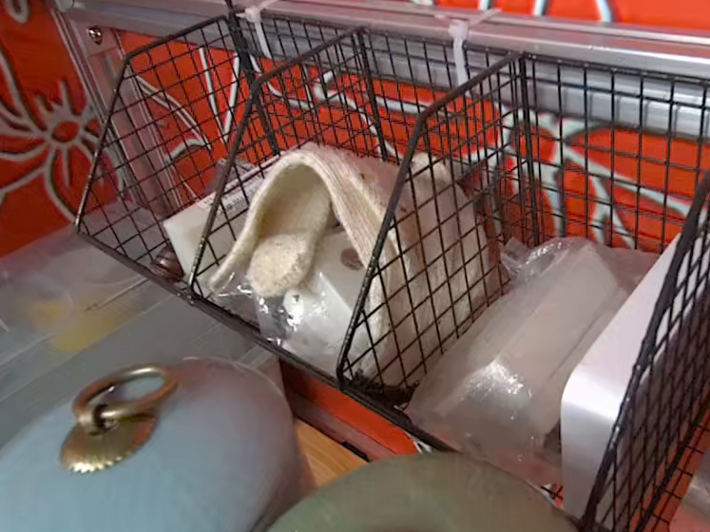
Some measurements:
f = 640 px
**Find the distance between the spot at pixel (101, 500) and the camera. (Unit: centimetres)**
15.4 centimetres

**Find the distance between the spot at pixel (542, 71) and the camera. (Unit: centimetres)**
30.4 centimetres

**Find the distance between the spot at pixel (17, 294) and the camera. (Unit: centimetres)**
59.1 centimetres

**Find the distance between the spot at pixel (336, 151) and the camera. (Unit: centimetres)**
28.0 centimetres

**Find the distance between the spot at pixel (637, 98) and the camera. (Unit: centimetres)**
26.9 centimetres

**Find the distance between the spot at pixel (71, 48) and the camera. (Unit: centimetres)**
67.4 centimetres

